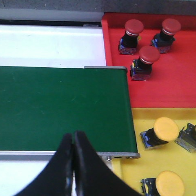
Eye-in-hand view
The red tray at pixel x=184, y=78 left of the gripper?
nope
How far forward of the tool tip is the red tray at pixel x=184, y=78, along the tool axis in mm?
327mm
